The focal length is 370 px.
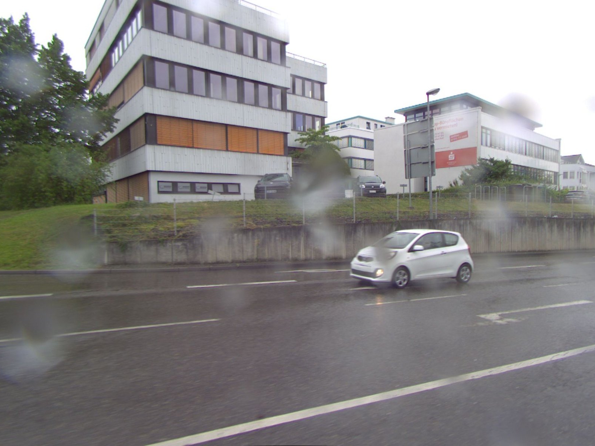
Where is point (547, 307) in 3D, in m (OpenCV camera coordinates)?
(4.80, 1.56, 7.09)

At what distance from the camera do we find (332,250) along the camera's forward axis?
15.4m

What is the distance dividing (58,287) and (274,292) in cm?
723

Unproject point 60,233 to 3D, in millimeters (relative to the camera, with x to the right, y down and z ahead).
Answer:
(-8091, 361, 12365)

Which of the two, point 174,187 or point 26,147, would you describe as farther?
point 174,187

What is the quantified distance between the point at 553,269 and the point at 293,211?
390 inches

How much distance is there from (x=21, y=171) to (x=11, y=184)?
3.65ft

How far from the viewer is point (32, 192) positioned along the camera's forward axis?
16693 mm

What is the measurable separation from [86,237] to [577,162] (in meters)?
97.2

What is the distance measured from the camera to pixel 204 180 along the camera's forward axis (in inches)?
934

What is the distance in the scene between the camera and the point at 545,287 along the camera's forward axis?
9.42 metres

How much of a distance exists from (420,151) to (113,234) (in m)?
14.6

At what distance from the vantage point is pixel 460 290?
34.3ft

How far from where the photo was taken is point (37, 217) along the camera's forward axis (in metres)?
13.7

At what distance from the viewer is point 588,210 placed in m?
25.6

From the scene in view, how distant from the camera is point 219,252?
13.2 meters

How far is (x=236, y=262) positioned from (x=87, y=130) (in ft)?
46.9

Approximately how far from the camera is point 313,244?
14905 millimetres

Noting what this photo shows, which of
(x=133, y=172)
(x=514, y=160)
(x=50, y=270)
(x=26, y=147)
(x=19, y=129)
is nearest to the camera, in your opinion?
(x=50, y=270)

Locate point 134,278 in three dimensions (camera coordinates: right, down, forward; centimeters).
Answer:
(-541, 176, 1203)

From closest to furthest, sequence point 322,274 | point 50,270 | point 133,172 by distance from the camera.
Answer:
point 50,270 < point 322,274 < point 133,172

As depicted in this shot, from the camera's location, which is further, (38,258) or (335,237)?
(335,237)

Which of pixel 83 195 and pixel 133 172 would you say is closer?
pixel 83 195
